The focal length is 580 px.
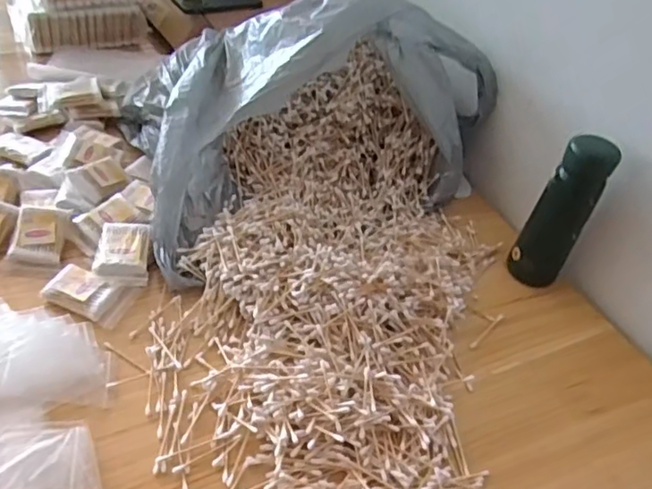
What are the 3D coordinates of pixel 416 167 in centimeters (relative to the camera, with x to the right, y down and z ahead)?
(12.3, -10.5, 81.8)

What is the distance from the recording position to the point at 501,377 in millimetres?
616

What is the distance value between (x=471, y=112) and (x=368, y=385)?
0.424 m

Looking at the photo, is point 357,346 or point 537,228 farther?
point 537,228

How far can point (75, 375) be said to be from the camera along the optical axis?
533 mm

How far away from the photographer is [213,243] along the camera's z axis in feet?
2.130

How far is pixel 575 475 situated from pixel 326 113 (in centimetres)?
54.1

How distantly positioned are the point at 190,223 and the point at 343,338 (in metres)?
0.229

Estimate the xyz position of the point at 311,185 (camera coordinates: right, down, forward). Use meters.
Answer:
(-0.020, -0.077, 0.776)

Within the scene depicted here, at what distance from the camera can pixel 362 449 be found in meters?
0.521

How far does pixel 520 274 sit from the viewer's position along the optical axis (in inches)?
27.89

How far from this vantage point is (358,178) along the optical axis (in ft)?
2.657

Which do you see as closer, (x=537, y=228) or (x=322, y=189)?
(x=537, y=228)

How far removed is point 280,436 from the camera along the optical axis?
510mm

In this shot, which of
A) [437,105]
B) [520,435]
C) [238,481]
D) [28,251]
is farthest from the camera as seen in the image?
[437,105]

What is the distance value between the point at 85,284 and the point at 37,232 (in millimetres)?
97

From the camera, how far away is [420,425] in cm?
54.1

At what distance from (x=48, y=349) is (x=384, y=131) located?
1.723ft

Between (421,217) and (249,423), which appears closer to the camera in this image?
(249,423)

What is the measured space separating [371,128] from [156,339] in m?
0.431

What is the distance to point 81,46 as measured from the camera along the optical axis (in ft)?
3.411

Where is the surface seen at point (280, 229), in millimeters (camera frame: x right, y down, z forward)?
(-54, -18, 687)

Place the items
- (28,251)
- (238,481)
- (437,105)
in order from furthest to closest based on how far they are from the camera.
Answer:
(437,105) → (28,251) → (238,481)
